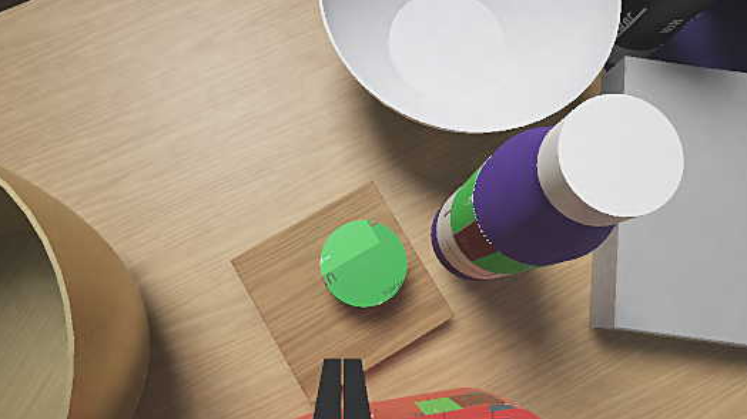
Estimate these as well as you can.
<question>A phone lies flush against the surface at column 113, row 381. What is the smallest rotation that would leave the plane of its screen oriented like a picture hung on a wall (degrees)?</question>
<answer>3°.</answer>
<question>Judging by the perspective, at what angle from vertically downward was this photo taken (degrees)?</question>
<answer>12°.</answer>
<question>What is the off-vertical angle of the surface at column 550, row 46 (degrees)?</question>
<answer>39°.</answer>
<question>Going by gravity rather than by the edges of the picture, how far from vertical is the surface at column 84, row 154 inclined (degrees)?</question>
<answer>90°.</answer>
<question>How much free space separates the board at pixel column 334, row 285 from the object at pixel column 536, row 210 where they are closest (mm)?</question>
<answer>9 millimeters.</answer>
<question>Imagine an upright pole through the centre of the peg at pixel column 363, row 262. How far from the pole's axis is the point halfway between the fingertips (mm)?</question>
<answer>44 millimeters.</answer>
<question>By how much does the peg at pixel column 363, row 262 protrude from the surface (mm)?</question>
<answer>19 millimeters.</answer>
